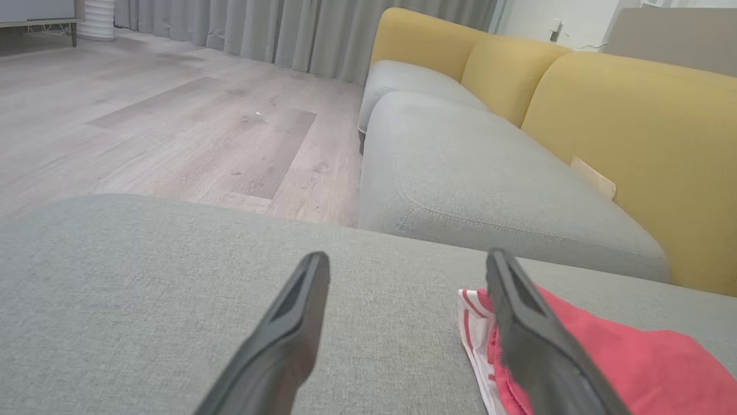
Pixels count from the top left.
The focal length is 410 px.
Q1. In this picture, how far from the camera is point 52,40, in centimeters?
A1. 258.7 centimeters

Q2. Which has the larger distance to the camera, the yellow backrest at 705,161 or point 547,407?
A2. the yellow backrest at 705,161

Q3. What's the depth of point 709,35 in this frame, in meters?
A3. 1.150 meters

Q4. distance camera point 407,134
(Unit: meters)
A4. 1.013 meters

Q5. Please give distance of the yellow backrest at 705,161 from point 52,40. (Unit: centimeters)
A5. 329.4 centimeters

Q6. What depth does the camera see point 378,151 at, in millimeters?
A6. 1066 millimeters

